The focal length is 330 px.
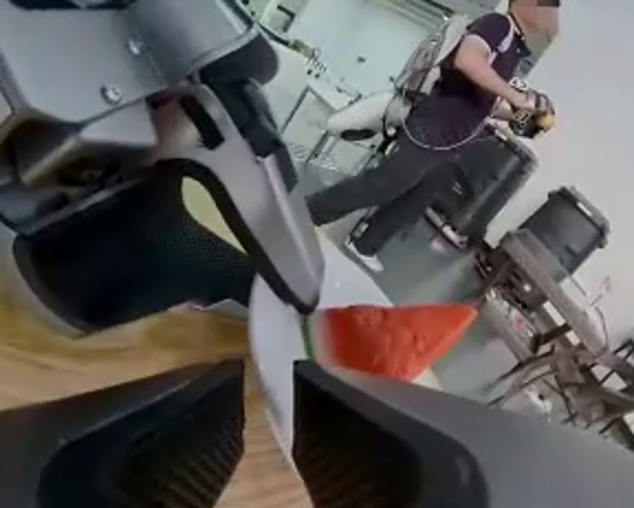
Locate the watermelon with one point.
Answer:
[397,335]

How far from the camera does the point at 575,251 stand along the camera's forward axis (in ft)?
7.097

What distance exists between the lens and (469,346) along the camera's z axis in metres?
1.808

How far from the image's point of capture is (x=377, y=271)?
1755 mm

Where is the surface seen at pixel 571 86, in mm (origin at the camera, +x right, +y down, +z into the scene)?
(2413, -1436, 2517)

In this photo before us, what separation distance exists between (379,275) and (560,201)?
1.636m

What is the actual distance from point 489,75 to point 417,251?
137.3 centimetres

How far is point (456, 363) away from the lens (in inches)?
63.19

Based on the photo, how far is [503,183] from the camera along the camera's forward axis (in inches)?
98.77

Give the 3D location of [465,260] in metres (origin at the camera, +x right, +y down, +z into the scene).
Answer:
(1.219, 0.073, 2.691)

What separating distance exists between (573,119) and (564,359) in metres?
2.388

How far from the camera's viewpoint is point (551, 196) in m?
2.295

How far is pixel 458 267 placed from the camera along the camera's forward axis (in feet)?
8.228

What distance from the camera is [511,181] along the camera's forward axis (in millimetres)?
2513
